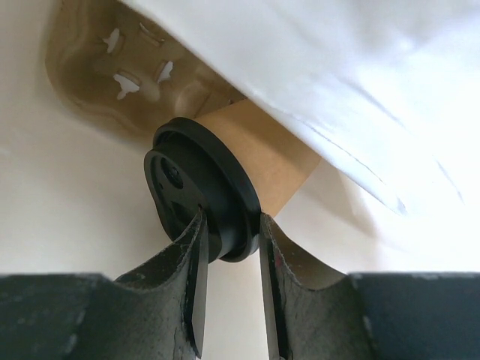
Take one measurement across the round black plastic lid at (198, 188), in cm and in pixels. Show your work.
Actual size ≈ 8.2 cm
Endpoints: (162, 126), (239, 260)
Size in the image = sqrt((239 - 162)^2 + (260 - 126)^2) = 155 px
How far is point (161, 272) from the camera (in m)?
0.079
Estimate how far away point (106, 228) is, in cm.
31.1
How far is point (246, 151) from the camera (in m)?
0.136
